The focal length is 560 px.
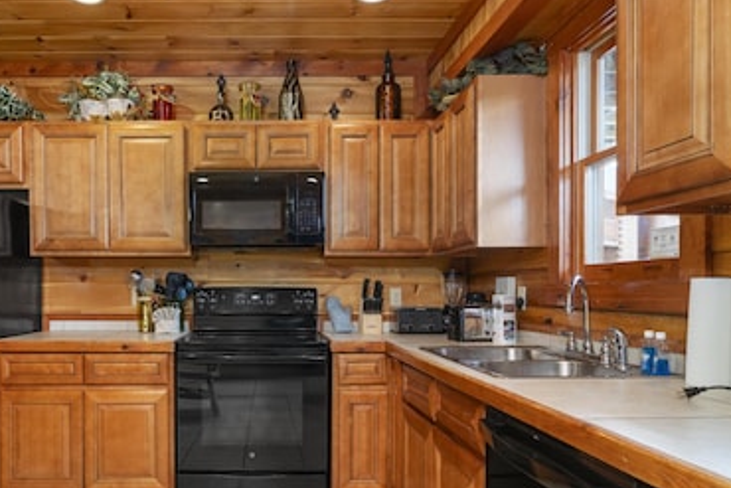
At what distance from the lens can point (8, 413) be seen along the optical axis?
2434mm

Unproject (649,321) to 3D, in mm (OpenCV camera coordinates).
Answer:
(903, 268, 2006)

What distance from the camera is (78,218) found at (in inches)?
114

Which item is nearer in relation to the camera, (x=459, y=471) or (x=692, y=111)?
(x=692, y=111)

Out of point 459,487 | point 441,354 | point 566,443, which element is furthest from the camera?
point 441,354

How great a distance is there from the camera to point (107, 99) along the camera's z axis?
300 centimetres

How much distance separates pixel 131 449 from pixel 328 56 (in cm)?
249

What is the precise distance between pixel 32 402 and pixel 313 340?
56.1 inches

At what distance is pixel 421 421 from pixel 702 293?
110 cm

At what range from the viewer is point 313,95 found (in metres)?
3.56

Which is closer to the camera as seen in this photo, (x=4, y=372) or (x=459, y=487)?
(x=459, y=487)

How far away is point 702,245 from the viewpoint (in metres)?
1.78

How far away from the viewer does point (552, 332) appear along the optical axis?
8.45 feet

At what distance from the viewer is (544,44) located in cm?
276

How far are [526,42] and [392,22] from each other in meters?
0.74

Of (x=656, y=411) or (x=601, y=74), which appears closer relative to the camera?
(x=656, y=411)

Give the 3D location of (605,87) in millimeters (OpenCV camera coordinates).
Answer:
(900, -584, 2472)

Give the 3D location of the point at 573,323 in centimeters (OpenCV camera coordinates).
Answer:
(82, 34, 242)

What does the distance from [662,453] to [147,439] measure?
2.30m

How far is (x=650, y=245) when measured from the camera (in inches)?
84.3

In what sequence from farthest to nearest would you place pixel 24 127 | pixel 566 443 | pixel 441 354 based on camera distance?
pixel 24 127, pixel 441 354, pixel 566 443

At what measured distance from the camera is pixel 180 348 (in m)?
2.58

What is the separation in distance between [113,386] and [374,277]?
5.38ft
